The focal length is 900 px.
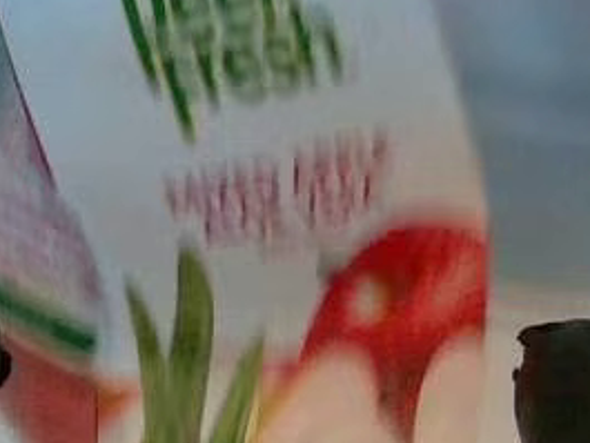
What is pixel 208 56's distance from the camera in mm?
102

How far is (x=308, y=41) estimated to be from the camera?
10.3cm

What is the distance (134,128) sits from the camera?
10.3 centimetres

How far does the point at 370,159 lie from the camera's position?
4.18 inches

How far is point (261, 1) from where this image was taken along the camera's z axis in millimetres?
102

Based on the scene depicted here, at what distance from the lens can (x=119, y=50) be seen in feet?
0.33

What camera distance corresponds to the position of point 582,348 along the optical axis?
0.307ft

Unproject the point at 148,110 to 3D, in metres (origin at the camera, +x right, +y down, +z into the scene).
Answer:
(-0.017, -0.013, 0.103)

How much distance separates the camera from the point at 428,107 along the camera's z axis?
0.11 m

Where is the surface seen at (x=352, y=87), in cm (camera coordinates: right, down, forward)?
(0.6, -1.5, 10.5)

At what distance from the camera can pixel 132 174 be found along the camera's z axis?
0.342ft
